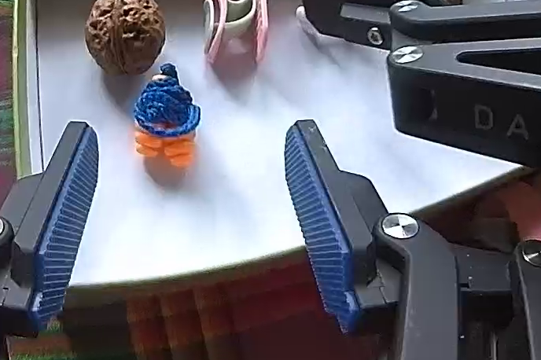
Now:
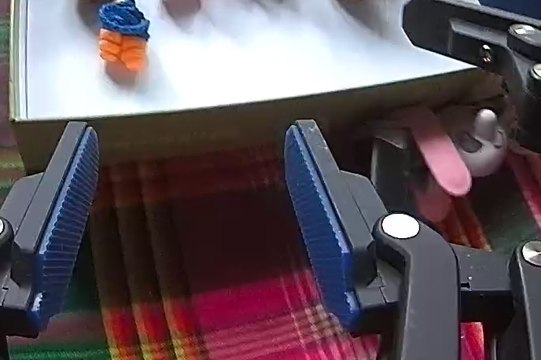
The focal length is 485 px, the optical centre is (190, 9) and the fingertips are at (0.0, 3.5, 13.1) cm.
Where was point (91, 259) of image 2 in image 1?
out of view
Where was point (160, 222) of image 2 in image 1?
[225, 359]
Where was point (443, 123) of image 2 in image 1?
out of view
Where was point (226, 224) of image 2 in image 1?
[303, 354]
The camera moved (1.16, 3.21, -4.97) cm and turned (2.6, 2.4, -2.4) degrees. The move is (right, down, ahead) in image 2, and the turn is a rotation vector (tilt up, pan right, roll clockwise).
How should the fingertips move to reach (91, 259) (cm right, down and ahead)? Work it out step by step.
Same point in image 1: out of view, so can't triangulate
Estimated depth: about 14.6 cm
Right of the camera: about -3.3 cm
Down from the camera: about 8.4 cm
From the fingertips = (right, down, depth) - fingertips = (-3.3, 8.4, 14.6) - (0.0, 3.5, 13.1) = (-3.3, 4.9, 1.5) cm
Is that point where the fingertips would close? no
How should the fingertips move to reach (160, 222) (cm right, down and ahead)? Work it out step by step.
Same point in image 1: (225, 359)
Lens distortion: too large to triangulate
Estimated depth: about 15.9 cm
Right of the camera: about -1.0 cm
Down from the camera: about 7.5 cm
From the fingertips = (right, down, depth) - fingertips = (-1.0, 7.5, 15.9) - (0.0, 3.5, 13.1) = (-1.0, 4.0, 2.8) cm
Is that point where the fingertips would close? no
